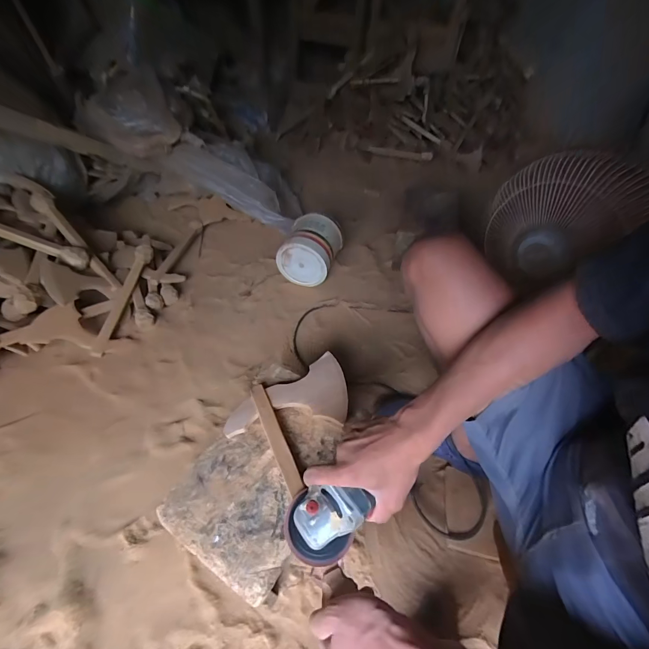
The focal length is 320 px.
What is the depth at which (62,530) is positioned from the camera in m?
0.614

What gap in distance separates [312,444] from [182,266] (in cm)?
87.7

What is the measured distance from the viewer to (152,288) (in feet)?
3.369

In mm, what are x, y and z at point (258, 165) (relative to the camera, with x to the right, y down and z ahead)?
(-257, -618, 1263)

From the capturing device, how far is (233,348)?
0.926m

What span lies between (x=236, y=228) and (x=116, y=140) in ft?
1.524

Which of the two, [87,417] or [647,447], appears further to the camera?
[87,417]

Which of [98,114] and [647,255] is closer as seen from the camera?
[647,255]

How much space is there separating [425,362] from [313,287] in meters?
0.454

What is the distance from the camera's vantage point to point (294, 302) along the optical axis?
1070mm

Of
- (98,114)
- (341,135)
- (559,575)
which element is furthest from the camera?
(341,135)

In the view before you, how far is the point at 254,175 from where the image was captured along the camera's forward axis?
4.014ft

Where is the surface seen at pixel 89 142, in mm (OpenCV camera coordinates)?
(-735, -568, 1016)

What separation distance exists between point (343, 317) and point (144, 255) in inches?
25.46

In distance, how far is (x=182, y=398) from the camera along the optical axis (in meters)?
0.807

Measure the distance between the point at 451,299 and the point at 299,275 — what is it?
0.744 metres

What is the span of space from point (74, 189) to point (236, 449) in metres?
1.199

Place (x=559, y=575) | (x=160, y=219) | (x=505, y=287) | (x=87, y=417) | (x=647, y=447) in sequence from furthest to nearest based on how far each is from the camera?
(x=160, y=219) > (x=87, y=417) > (x=505, y=287) > (x=559, y=575) > (x=647, y=447)

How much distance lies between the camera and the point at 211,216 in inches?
54.21

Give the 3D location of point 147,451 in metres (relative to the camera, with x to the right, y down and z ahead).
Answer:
(-0.384, 0.276, 0.705)

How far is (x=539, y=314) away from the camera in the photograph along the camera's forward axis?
0.355 metres

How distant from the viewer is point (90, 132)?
1.072 m

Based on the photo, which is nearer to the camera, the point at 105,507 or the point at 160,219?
the point at 105,507
